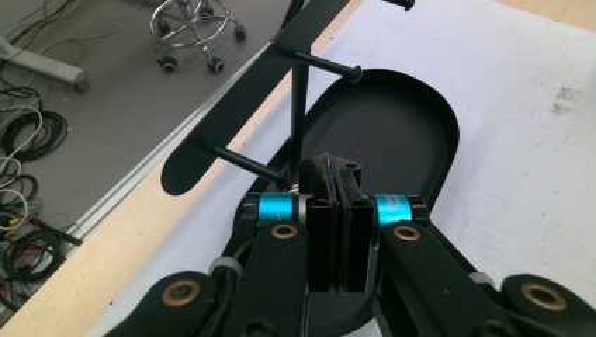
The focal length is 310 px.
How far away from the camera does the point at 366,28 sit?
428 mm

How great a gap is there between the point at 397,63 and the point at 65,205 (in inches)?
46.58

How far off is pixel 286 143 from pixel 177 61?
48.91 inches

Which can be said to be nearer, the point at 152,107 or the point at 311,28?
the point at 311,28

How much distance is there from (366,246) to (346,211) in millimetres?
11

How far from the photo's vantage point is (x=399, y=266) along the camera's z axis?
0.204 feet

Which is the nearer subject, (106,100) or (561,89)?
(561,89)

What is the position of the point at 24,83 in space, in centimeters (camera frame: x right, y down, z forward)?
(-117.7, -36.7, 130.3)

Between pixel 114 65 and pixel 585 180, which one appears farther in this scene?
pixel 114 65

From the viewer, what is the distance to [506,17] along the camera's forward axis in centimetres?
43.5

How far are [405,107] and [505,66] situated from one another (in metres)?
0.158

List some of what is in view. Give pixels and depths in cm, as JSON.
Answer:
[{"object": "tray", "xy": [392, 127], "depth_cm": 34.8}]

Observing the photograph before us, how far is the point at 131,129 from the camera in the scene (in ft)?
3.907

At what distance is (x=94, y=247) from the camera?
311mm

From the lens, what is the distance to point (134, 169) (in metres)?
1.114

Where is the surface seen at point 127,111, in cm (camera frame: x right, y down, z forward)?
(-69.3, -23.1, 122.9)

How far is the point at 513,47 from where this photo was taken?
0.408 m

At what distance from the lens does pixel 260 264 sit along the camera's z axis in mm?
62
